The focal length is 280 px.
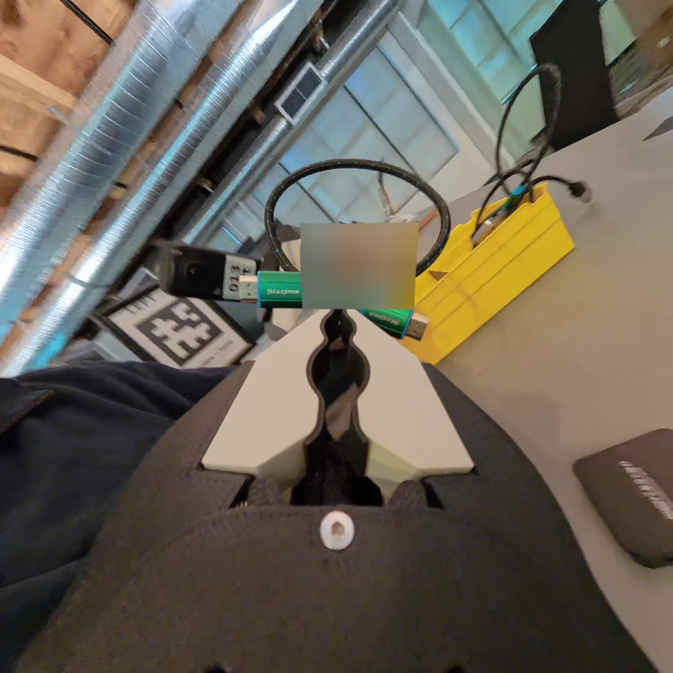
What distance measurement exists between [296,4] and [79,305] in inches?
153.75

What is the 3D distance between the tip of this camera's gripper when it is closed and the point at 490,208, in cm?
50.4

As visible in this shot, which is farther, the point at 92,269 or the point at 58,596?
the point at 92,269

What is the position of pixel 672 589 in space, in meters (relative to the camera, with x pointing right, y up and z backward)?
(0.164, -0.123, -0.138)

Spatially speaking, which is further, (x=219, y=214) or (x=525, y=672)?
(x=219, y=214)

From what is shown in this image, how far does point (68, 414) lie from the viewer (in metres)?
0.287

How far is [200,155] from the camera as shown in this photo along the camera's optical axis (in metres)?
3.033

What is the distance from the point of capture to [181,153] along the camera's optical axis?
9.397ft

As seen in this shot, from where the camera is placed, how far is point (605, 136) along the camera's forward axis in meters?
0.637

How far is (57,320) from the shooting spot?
333.5 centimetres

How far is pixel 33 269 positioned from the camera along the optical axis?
2635mm

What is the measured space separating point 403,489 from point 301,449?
0.025m

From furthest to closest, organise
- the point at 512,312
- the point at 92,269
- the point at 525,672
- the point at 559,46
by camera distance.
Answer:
the point at 92,269 → the point at 559,46 → the point at 512,312 → the point at 525,672

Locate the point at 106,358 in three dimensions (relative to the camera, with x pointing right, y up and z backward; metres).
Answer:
(-3.501, -0.328, -4.302)

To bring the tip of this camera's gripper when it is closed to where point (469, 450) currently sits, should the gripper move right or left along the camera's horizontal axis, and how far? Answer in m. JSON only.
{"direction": "right", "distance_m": 0.031}

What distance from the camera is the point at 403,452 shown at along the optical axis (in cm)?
6.7

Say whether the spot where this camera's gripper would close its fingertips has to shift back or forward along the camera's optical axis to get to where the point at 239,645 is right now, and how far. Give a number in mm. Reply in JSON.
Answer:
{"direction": "back", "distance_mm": 115}

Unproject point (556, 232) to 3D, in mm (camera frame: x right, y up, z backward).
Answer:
(305, 144, -392)

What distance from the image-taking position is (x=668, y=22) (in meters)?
2.485

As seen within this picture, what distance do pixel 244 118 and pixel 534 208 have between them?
4.656 metres

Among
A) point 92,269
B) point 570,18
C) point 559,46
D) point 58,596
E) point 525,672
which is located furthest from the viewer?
point 92,269

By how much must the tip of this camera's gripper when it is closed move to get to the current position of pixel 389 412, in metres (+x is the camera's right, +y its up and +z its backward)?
(0.014, -0.036, 0.075)

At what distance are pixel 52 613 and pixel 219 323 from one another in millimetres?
693

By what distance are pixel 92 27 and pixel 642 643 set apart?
3.746m

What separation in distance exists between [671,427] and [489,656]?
0.801 feet

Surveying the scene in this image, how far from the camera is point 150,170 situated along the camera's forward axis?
2.878m

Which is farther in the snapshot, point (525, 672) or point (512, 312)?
point (512, 312)
